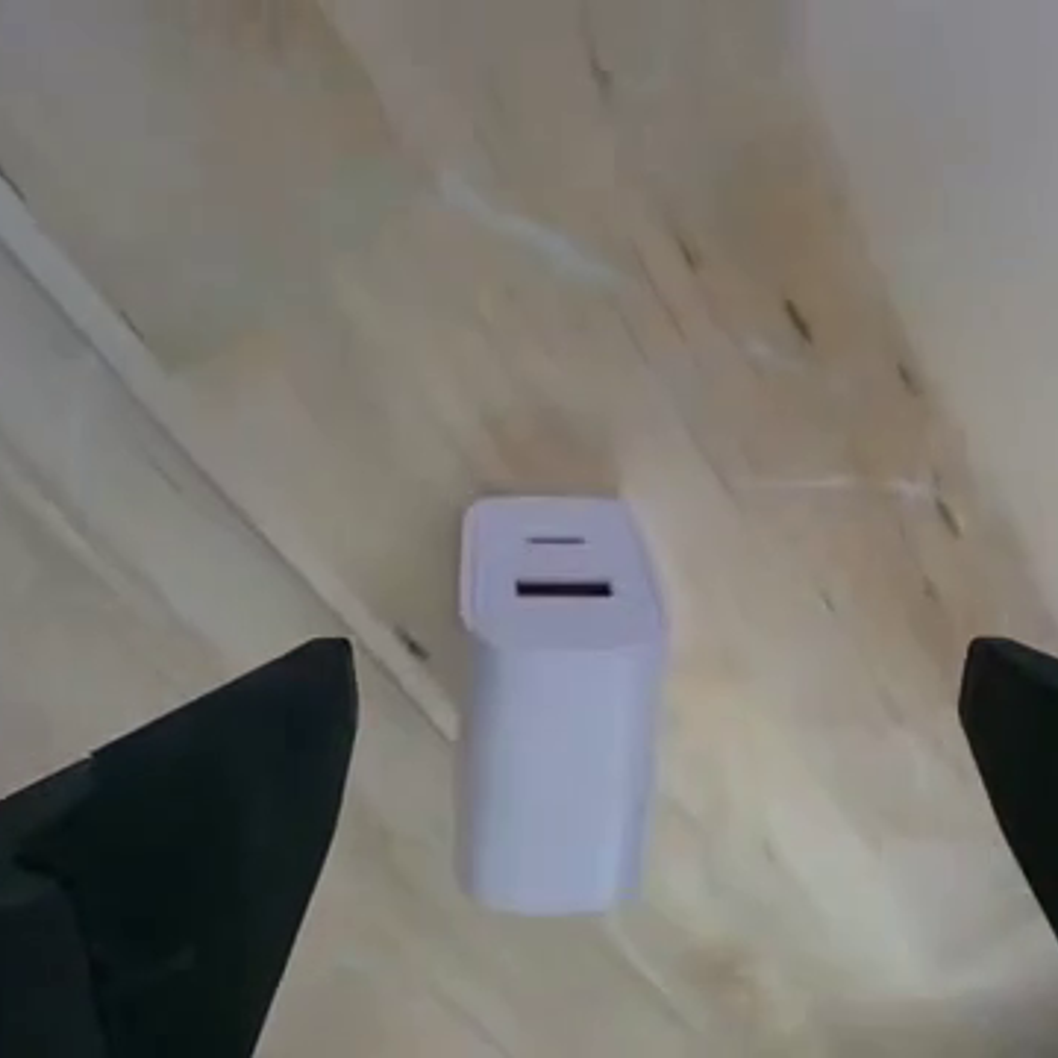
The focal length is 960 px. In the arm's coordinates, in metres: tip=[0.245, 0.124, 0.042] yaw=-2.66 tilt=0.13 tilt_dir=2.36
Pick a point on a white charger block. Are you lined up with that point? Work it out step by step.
White charger block: pixel (551, 706)
Going straight down, the gripper lands at: (663, 490)
Gap right in the image ≈ -0.018 m
Gap up in the image ≈ -0.010 m
Image right, in the arm's axes = (cos(yaw), sin(yaw)) = (cos(-2.66), sin(-2.66)) = (-0.886, -0.463)
Image up, in the arm's axes = (-sin(yaw), cos(yaw)) = (0.463, -0.886)
Move = gap right · image right + gap up · image up = -0.018 · (-0.886, -0.463) + (-0.010) · (0.463, -0.886) = (0.011, 0.017) m
New position = tip + move = (0.245, 0.124) + (0.011, 0.017) = (0.256, 0.141) m
Distance to move = √(0.011² + 0.017²) = 0.02025 m
Lined up (within 0.02 m)? 0.02025 ≥ 0.02, so no
